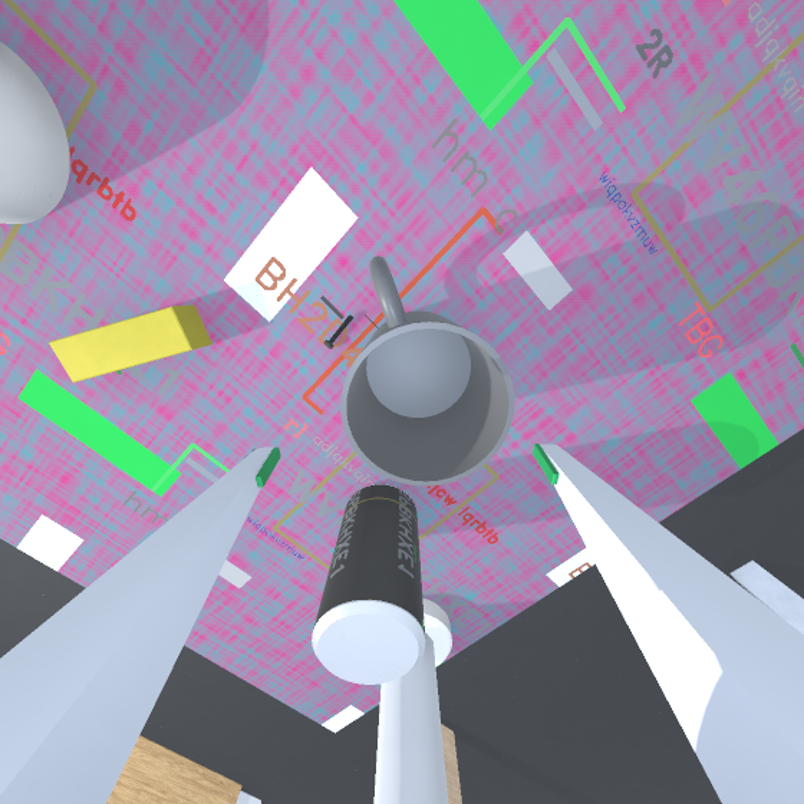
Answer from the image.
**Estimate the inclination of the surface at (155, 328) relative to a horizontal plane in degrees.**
~0°

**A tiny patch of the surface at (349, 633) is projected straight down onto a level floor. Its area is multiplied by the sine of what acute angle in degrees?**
~90°

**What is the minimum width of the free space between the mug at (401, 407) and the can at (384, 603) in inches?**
~2.5 in

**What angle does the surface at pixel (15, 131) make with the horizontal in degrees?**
~88°

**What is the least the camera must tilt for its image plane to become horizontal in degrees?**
~19°

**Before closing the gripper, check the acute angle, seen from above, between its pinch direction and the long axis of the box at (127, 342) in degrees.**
~14°

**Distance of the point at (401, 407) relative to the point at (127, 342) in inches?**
~7.8 in

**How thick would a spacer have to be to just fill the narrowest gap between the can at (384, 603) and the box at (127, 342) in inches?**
~6.6 in

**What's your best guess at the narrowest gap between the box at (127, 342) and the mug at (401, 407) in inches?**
~4.6 in

